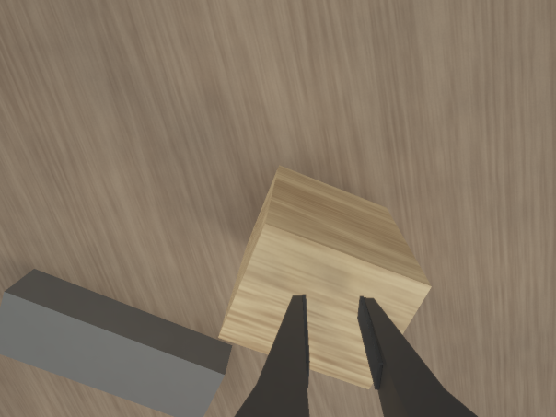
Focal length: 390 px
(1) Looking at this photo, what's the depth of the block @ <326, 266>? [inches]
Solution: Approximately 5.7 in
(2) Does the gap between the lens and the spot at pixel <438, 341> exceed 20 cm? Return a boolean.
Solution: True
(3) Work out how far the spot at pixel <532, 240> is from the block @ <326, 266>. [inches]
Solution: Approximately 6.1 in
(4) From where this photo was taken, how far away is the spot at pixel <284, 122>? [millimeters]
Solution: Approximately 211 mm
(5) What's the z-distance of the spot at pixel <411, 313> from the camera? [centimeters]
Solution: Approximately 15.1 cm
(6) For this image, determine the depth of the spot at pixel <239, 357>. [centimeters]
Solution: Approximately 27.0 cm
